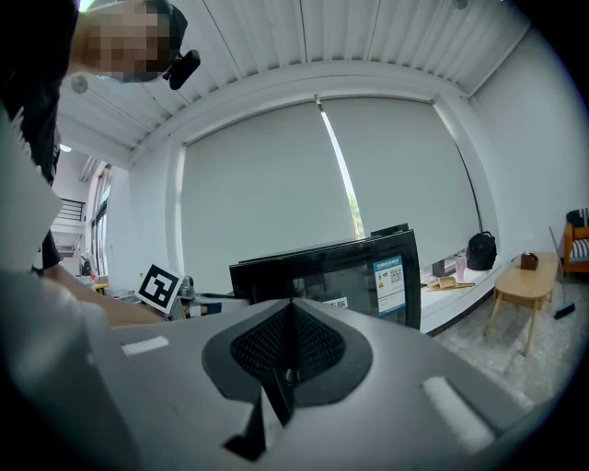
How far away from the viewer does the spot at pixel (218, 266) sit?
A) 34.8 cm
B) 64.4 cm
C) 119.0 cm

C)

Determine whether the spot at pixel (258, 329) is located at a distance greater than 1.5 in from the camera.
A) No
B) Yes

B)

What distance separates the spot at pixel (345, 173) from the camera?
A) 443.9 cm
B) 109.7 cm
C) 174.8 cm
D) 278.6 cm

B)

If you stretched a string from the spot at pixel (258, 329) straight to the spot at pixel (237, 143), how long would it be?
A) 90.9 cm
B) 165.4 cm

B)

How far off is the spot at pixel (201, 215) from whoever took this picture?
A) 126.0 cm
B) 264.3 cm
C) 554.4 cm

A)

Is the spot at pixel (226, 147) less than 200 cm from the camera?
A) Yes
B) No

A)

